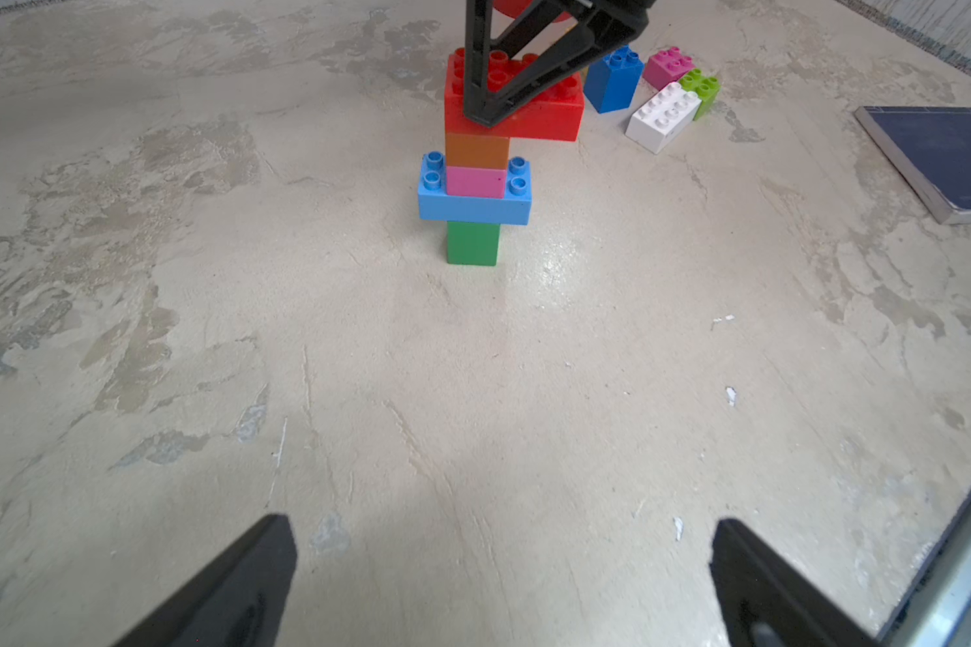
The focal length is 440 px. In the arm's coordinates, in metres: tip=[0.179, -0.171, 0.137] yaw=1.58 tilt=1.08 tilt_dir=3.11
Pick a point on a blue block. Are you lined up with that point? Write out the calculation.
Blue block: at (610, 82)
Spot straight below the gripper: (487, 579)
Error right in the image ≈ 0.090 m
Error up in the image ≈ 0.325 m
Image right, in the arm's axes = (cos(yaw), sin(yaw)) = (cos(1.58), sin(1.58)) = (-0.009, 1.000)
Image up, in the arm's axes = (-sin(yaw), cos(yaw)) = (-1.000, -0.009)
Move = error right * image right + error up * image up = 0.090 * (-0.009, 1.000) + 0.325 * (-1.000, -0.009) = (-0.326, 0.087) m
Target = tip + move = (0.179, -0.171) + (-0.326, 0.087) = (-0.147, -0.084) m
Distance to move = sqrt((-0.326)^2 + 0.087^2) = 0.337 m
Lined up (within 0.02 m)? 0.337 >= 0.02, so no
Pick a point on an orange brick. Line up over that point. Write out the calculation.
Orange brick: at (477, 150)
Spot straight below the gripper: (487, 579)
Error right in the image ≈ -0.012 m
Error up in the image ≈ 0.166 m
Image right, in the arm's axes = (cos(yaw), sin(yaw)) = (cos(1.58), sin(1.58)) = (-0.009, 1.000)
Image up, in the arm's axes = (-sin(yaw), cos(yaw)) = (-1.000, -0.009)
Move = error right * image right + error up * image up = -0.012 * (-0.009, 1.000) + 0.166 * (-1.000, -0.009) = (-0.166, -0.013) m
Target = tip + move = (0.179, -0.171) + (-0.166, -0.013) = (0.013, -0.184) m
Distance to move = sqrt((-0.166)^2 + (-0.013)^2) = 0.167 m
Lined up to begin with (within 0.02 m)? 0.167 >= 0.02, so no
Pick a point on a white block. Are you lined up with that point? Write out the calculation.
White block: at (660, 115)
Spot straight below the gripper: (487, 579)
Error right in the image ≈ 0.131 m
Error up in the image ≈ 0.301 m
Image right, in the arm's axes = (cos(yaw), sin(yaw)) = (cos(1.58), sin(1.58)) = (-0.009, 1.000)
Image up, in the arm's axes = (-sin(yaw), cos(yaw)) = (-1.000, -0.009)
Move = error right * image right + error up * image up = 0.131 * (-0.009, 1.000) + 0.301 * (-1.000, -0.009) = (-0.302, 0.128) m
Target = tip + move = (0.179, -0.171) + (-0.302, 0.128) = (-0.123, -0.043) m
Distance to move = sqrt((-0.302)^2 + 0.128^2) = 0.328 m
Lined up (within 0.02 m)? 0.328 >= 0.02, so no
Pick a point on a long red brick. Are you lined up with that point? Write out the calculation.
Long red brick: at (546, 111)
Spot straight below the gripper: (487, 579)
Error right in the image ≈ 0.019 m
Error up in the image ≈ 0.168 m
Image right, in the arm's axes = (cos(yaw), sin(yaw)) = (cos(1.58), sin(1.58)) = (-0.009, 1.000)
Image up, in the arm's axes = (-sin(yaw), cos(yaw)) = (-1.000, -0.009)
Move = error right * image right + error up * image up = 0.019 * (-0.009, 1.000) + 0.168 * (-1.000, -0.009) = (-0.168, 0.017) m
Target = tip + move = (0.179, -0.171) + (-0.168, 0.017) = (0.011, -0.154) m
Distance to move = sqrt((-0.168)^2 + 0.017^2) = 0.169 m
Lined up (within 0.02 m)? 0.169 >= 0.02, so no
